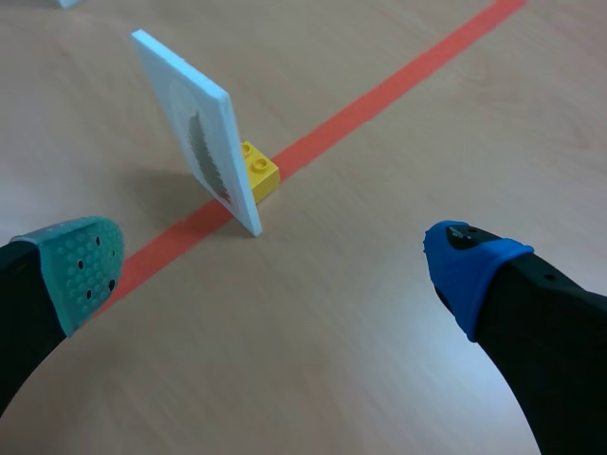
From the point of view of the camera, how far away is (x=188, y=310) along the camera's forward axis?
0.225m

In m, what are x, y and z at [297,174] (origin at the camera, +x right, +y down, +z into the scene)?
(-0.009, -0.036, 0.264)

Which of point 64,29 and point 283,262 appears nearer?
point 283,262

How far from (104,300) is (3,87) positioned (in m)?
0.331

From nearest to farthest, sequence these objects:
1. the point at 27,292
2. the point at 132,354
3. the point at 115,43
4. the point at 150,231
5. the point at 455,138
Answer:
the point at 27,292, the point at 132,354, the point at 150,231, the point at 455,138, the point at 115,43

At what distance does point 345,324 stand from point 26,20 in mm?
419

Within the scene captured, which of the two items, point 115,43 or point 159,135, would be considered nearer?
point 159,135

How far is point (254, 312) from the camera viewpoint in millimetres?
223

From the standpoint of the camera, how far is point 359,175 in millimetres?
261

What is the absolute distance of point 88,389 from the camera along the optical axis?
20.8 centimetres

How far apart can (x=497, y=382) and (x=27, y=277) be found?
21.5 centimetres

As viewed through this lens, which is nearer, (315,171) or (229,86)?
(315,171)

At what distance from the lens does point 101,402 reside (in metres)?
0.205

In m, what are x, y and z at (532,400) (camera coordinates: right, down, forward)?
(0.046, 0.036, 0.076)

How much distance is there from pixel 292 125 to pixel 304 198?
6.5cm

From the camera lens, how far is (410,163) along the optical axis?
0.863 ft

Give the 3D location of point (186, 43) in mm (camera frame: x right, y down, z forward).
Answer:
(-111, -165, 331)

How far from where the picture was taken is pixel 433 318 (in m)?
0.215

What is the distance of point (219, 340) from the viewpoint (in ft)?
0.709

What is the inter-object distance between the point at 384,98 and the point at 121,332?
9.77 inches

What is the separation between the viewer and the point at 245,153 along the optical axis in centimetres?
24.4

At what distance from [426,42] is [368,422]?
0.297 metres

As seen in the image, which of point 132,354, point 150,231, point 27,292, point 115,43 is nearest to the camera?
point 27,292
